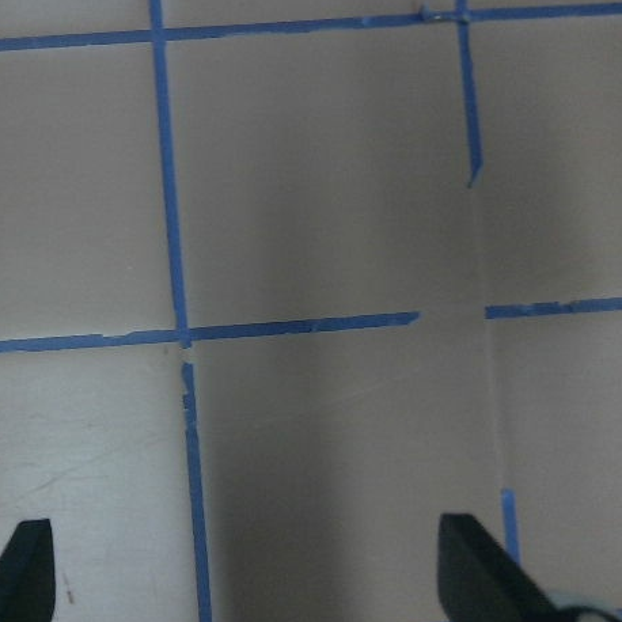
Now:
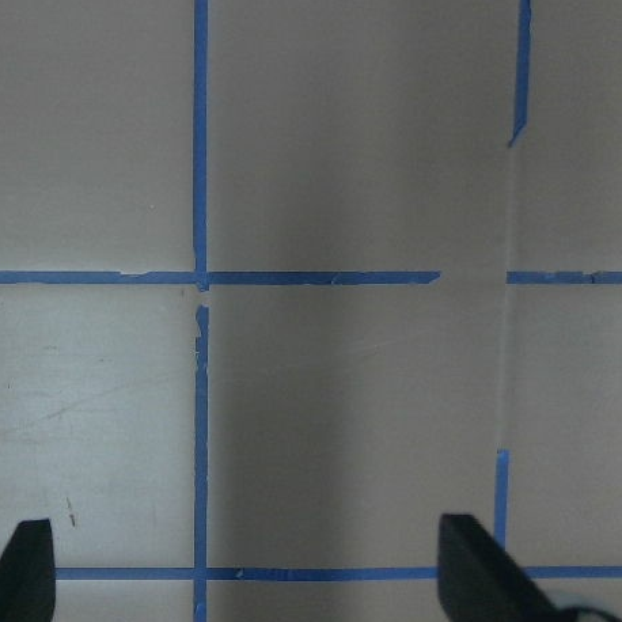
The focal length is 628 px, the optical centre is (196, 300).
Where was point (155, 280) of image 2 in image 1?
[138, 340]
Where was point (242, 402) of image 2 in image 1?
[234, 458]
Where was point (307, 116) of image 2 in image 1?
[274, 171]
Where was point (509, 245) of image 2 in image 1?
[484, 281]
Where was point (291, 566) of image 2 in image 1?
out of view
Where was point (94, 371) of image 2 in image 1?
[82, 437]
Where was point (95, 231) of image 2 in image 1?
[76, 296]
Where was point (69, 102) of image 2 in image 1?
[44, 174]
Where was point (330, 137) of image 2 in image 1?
[298, 190]
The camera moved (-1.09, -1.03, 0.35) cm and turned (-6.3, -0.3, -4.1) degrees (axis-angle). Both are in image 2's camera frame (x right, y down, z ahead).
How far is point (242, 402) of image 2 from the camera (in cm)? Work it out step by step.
Same point in image 1: (234, 458)
Lens distortion: small
Corrected for the turn = (234, 458) rotated by (6.3, 0.3, 4.1) degrees = (228, 389)
Shift in x = 228 − 242 = -14 px
Pixels from centre = 228 − 196 = 32 px
Depth = (focal length × move right − pixels from centre × move ahead) / shift = (628 × (-1.09) − 32 × 0.35) / (-14) = (-684.52 − 11.2) / (-14) = -695.72 / (-14) = 49.7 cm
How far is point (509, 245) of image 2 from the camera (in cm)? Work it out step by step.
Same point in image 1: (484, 281)
Lens distortion: small
Corrected for the turn = (484, 281) rotated by (6.3, 0.3, 4.1) degrees = (493, 232)
Shift in x = 493 − 509 = -16 px
Pixels from centre = 493 − 196 = 297 px
Depth = (focal length × move right − pixels from centre × move ahead) / shift = (628 × (-1.09) − 297 × 0.35) / (-16) = (-684.52 − 103.95) / (-16) = -788.47 / (-16) = 49.3 cm
